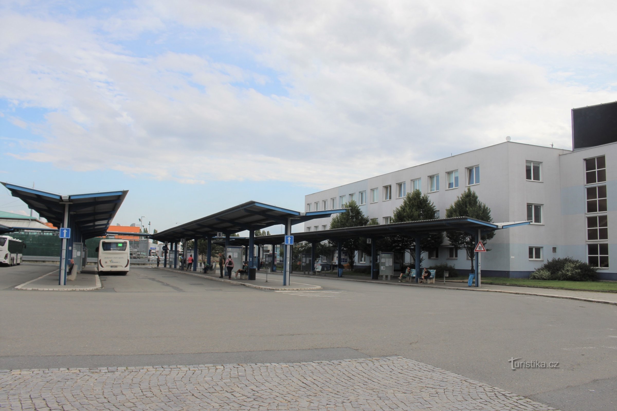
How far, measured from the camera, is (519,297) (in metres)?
21.5

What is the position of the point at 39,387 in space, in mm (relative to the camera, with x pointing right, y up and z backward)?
(-3003, -2040, -5301)

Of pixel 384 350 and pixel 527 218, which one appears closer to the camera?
pixel 384 350

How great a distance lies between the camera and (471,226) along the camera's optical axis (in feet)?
94.8

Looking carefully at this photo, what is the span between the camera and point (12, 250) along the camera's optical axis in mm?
45438

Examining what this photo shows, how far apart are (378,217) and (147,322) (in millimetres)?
45092

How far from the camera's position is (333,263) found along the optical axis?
60.3m

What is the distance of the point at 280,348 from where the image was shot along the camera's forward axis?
798 centimetres

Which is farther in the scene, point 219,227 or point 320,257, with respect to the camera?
point 320,257

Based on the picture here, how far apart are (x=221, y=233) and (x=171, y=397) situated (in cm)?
3459

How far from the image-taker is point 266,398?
523cm

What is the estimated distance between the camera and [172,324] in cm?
1024

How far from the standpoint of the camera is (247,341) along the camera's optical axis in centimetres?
853

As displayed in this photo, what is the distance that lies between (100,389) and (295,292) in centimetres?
1689

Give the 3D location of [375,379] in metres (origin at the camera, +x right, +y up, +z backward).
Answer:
(0.87, -2.27, -6.17)

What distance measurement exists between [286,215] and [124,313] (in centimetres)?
1592

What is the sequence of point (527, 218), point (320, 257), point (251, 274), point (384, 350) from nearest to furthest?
point (384, 350)
point (251, 274)
point (527, 218)
point (320, 257)

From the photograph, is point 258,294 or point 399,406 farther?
point 258,294

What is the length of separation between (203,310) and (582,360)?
9.08 meters

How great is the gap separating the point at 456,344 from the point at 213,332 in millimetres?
4631

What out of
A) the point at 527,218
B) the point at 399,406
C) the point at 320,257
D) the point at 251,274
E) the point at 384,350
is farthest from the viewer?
the point at 320,257

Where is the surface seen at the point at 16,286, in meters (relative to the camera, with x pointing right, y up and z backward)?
(-12.49, -3.46, -20.27)

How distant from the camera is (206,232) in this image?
4550 centimetres
